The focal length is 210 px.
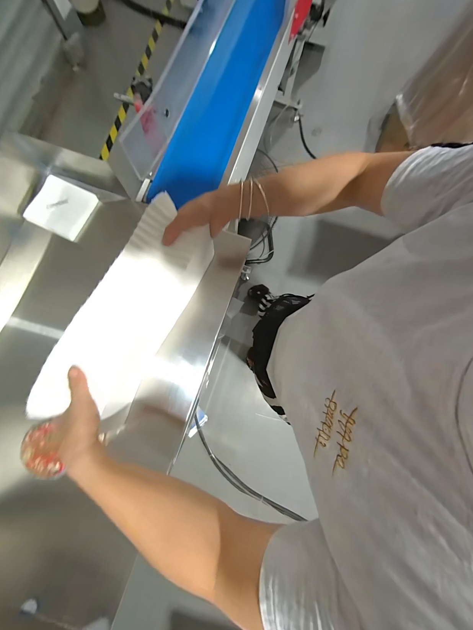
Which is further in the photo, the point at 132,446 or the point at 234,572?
the point at 132,446

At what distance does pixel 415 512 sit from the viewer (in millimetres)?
130

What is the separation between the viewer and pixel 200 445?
1366 mm

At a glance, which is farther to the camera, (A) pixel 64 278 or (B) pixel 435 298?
(A) pixel 64 278

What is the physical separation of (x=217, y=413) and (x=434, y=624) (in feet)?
4.180

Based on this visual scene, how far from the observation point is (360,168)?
30.7cm

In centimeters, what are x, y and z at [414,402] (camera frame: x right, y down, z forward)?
(12.2, 6.0, 14.8)

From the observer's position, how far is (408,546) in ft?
0.417

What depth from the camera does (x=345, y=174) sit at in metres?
0.316

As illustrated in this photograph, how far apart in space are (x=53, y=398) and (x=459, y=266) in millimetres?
500

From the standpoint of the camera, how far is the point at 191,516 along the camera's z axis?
26.3 cm

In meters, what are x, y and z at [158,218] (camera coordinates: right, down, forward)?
(-0.137, -0.169, 0.377)

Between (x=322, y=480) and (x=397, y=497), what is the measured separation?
0.057 m

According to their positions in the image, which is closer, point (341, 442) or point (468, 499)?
point (468, 499)

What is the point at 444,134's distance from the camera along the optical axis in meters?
1.148

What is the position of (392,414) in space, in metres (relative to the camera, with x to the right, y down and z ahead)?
(0.116, 0.074, 0.159)

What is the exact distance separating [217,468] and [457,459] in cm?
143.0

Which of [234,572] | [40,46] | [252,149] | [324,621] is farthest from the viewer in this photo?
[40,46]

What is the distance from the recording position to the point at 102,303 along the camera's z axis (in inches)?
14.54

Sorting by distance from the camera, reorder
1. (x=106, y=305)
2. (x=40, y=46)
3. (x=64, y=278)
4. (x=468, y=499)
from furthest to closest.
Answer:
(x=40, y=46) → (x=64, y=278) → (x=106, y=305) → (x=468, y=499)

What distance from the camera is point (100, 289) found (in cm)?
36.3

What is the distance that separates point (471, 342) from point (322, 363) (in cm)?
11.9

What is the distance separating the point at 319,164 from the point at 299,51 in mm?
1561
